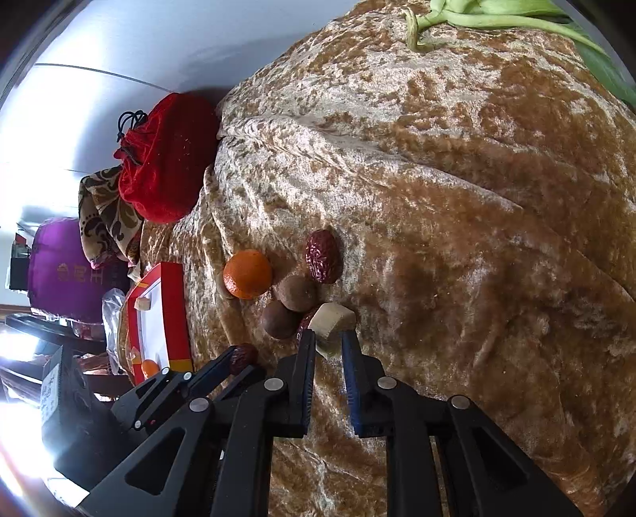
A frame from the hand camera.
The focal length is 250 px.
the gold crushed-velvet cloth near (469, 173) vs the red-rimmed white box, which is further away
Use a full sentence.
Between the red-rimmed white box and the gold crushed-velvet cloth near (469, 173), the one that lies farther from the camera is the red-rimmed white box.

Quick question, how long is the wrinkled red date near (323, 257)? Use a full sentence.
The estimate for the length of the wrinkled red date near (323, 257) is 3.0 cm.

Is the wrinkled red date near (323, 257)'s width under 0.76 cm?
nope

Estimate the distance from the camera to the wrinkled red date near (323, 257). Use a full sentence.
The camera sees the wrinkled red date near (323, 257) at a depth of 12.9 cm.

